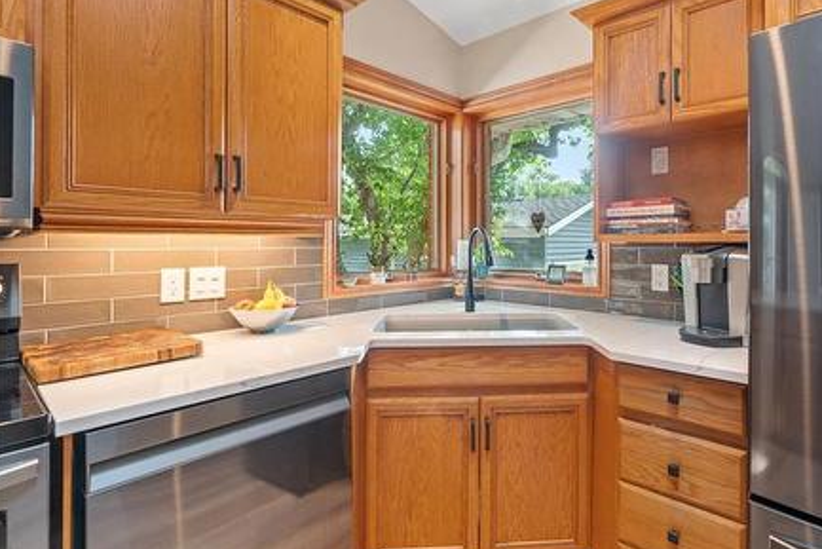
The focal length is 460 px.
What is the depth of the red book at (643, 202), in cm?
189.4
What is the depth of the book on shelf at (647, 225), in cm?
188.0
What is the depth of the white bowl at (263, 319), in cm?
168.8
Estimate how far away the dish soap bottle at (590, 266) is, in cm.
229.5
